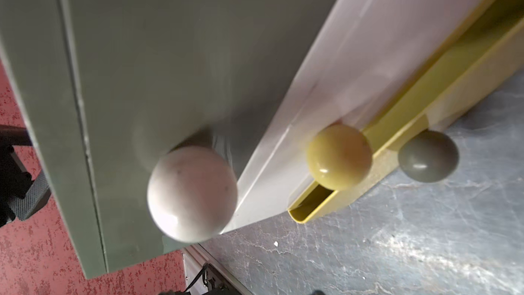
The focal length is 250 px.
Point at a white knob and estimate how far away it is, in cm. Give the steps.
Location: (191, 193)
Edge pixels: (148, 208), (236, 178)
Size in the image = sqrt((236 - 148)^2 + (208 - 178)^2) = 93 px
Real size: about 2.7 cm
Distance from the camera = focal length * real size / size in the image = 250 * 2.7 / 93 = 7.3 cm
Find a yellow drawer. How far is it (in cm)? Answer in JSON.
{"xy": [398, 131], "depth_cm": 13.0}
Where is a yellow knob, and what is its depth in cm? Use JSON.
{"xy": [339, 156], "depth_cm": 11.1}
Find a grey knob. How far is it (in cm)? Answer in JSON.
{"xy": [428, 156], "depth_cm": 13.9}
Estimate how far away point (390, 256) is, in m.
0.214
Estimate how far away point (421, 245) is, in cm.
19.1
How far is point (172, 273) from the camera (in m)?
0.784
